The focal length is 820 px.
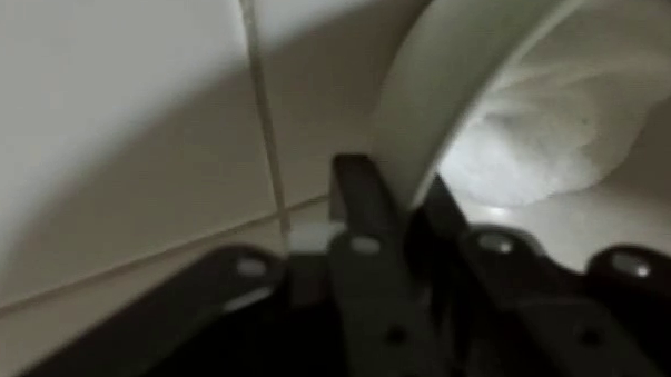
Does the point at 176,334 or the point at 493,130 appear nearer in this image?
the point at 176,334

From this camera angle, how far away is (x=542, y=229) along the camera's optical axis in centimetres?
23.5

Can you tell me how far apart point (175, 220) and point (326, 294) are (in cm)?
10.2

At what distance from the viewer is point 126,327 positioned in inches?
4.17

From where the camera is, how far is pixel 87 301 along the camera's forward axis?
22.1cm

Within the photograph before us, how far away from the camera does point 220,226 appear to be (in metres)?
0.223

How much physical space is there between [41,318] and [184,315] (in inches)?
4.98

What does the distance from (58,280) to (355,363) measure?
0.139 meters

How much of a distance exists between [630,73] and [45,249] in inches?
6.31

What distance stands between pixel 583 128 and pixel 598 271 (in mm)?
114

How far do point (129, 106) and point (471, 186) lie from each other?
0.316ft

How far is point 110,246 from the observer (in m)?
0.212

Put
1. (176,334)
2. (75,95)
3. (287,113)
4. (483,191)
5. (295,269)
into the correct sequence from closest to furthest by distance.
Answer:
(176,334)
(295,269)
(75,95)
(287,113)
(483,191)

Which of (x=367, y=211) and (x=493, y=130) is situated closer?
(x=367, y=211)

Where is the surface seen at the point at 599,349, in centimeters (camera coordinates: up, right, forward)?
(-1.9, 3.0, 10.1)

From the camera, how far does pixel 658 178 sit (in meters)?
0.236

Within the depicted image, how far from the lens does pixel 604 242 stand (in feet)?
0.771

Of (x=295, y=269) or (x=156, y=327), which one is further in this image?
(x=295, y=269)

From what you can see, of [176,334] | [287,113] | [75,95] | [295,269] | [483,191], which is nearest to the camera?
[176,334]

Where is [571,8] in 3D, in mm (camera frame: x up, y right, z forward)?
(30, 39, 141)

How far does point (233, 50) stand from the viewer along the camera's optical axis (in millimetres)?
190

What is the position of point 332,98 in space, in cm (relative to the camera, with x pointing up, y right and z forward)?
(2.3, -0.1, 21.1)

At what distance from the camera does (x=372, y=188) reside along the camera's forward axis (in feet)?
0.503
